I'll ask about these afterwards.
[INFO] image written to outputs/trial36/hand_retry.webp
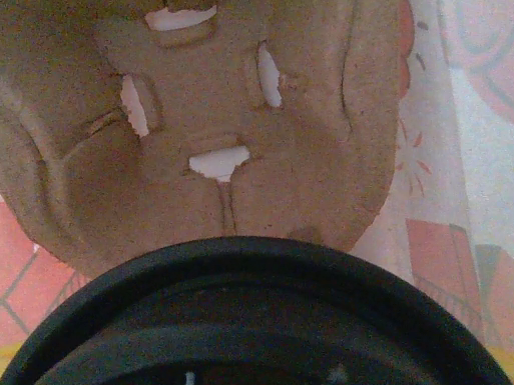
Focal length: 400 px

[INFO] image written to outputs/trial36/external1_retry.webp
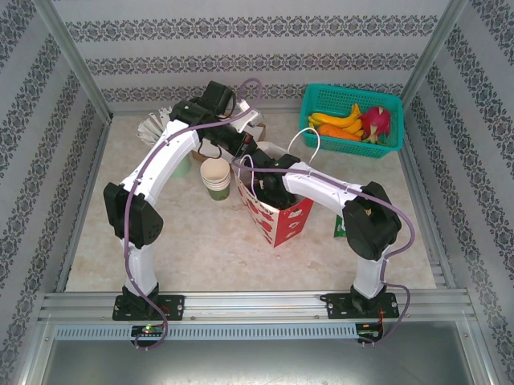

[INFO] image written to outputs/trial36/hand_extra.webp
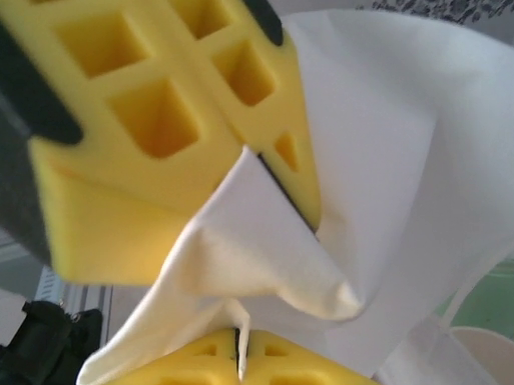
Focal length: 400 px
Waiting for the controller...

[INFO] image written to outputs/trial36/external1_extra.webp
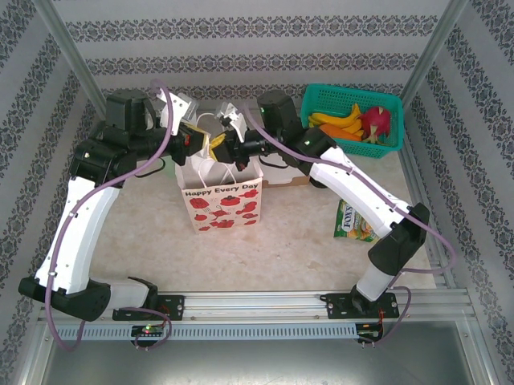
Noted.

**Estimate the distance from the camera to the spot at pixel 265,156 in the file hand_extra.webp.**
63 millimetres

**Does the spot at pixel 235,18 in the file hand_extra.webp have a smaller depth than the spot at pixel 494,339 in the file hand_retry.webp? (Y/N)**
Y

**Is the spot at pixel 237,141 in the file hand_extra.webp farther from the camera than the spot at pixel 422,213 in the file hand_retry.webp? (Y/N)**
N

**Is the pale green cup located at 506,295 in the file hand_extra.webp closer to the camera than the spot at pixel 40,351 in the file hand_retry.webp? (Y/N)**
N

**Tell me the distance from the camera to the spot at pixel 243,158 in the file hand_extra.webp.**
59 millimetres

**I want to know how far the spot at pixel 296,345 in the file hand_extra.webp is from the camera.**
81 millimetres

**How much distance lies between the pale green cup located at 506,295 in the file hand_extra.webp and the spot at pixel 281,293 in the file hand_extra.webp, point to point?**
369 millimetres

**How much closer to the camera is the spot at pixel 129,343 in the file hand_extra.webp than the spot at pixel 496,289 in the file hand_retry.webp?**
84 millimetres

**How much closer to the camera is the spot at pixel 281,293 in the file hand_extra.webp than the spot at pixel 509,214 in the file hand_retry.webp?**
78 millimetres

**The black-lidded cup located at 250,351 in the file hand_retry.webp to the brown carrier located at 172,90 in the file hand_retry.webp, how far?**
103 millimetres

